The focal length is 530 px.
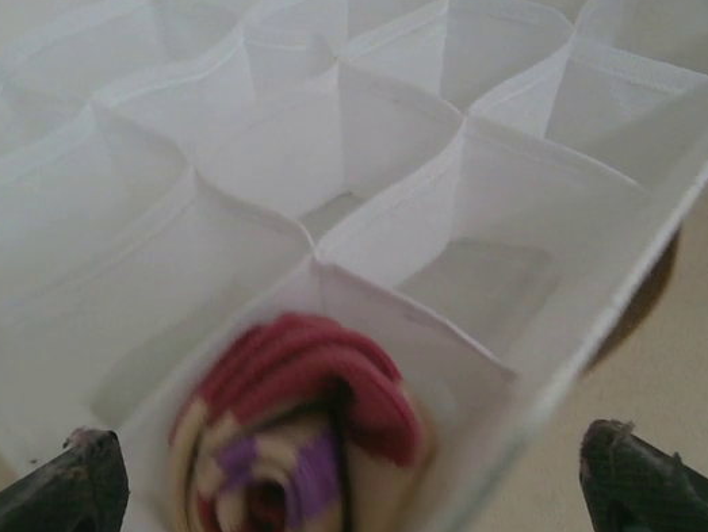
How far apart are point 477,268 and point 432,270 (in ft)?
0.072

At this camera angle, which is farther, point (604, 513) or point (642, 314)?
point (642, 314)

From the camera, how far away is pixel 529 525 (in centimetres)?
19.4

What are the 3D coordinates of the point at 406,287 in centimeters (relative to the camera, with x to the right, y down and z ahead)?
(2.5, 1.0, 25.5)

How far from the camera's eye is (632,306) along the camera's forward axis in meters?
0.248

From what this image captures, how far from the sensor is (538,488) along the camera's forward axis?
0.663 feet

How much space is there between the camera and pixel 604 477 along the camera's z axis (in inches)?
3.32

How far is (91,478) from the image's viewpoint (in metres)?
0.079

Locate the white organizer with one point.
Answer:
(458, 152)

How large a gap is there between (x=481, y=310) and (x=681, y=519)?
0.181 m

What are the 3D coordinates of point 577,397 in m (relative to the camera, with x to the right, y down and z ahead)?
(0.094, 0.055, 0.223)

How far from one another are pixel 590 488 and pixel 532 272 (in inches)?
7.12

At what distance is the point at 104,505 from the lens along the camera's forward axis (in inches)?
3.24

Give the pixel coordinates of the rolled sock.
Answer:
[294, 477]

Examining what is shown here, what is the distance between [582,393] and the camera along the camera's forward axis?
0.223m

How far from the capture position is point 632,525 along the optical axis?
8.2cm

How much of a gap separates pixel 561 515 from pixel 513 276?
0.108 metres
